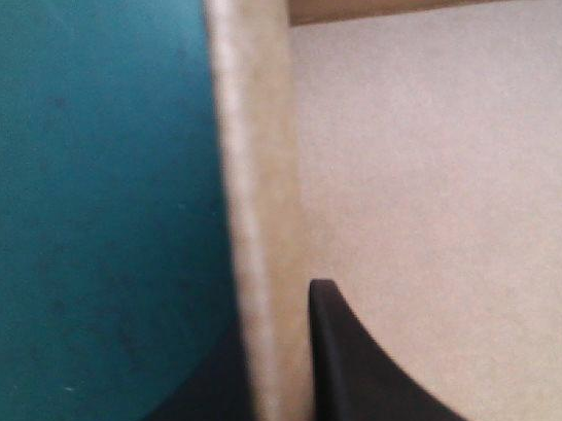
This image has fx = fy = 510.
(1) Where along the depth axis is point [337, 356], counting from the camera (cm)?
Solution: 8.5 cm
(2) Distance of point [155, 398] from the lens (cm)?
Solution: 17.2 cm
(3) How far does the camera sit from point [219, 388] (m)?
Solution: 0.077 m
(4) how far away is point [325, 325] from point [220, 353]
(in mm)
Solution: 20 mm
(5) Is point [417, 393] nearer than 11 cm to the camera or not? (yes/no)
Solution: Yes
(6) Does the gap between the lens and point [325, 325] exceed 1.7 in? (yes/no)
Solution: Yes
